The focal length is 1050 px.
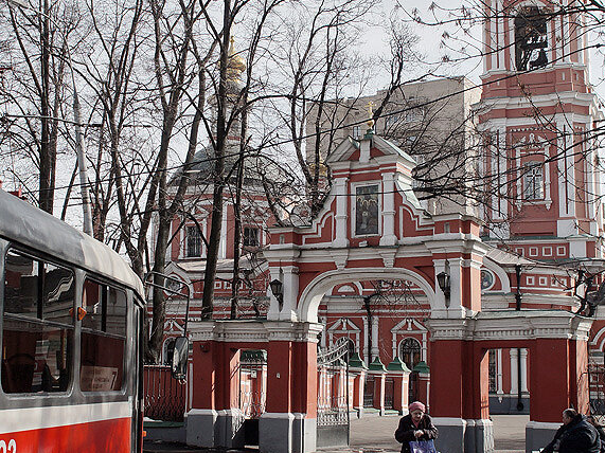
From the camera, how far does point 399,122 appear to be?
134ft

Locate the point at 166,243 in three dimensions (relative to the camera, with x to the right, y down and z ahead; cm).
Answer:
(-366, 47, 2813)

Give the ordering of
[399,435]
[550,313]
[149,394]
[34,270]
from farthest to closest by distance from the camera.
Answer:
1. [149,394]
2. [550,313]
3. [399,435]
4. [34,270]

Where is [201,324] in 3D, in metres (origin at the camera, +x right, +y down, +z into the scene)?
(-2.58, 2.51, 26.71)

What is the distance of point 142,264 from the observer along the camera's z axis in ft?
85.6

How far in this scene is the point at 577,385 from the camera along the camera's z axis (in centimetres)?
2377

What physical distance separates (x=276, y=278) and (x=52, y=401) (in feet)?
64.8

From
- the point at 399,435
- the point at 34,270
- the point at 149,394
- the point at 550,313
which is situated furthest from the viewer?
the point at 149,394

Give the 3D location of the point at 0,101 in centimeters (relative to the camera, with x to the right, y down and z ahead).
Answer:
(-708, -294, 2433)

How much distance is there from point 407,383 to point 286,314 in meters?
23.5

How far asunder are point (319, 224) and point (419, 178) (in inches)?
141

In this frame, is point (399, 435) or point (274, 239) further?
point (274, 239)

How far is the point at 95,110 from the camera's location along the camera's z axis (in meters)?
27.4

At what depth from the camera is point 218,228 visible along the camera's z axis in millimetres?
28349

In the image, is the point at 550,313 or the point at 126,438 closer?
the point at 126,438

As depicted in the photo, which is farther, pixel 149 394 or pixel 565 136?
pixel 149 394

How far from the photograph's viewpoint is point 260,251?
34330 mm

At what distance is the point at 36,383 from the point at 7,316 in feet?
2.24

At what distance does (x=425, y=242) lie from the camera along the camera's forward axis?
25090mm

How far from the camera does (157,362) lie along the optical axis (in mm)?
27408

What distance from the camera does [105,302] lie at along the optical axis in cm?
854

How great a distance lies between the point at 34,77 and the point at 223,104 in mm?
5072

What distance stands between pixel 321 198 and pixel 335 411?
5.92 metres
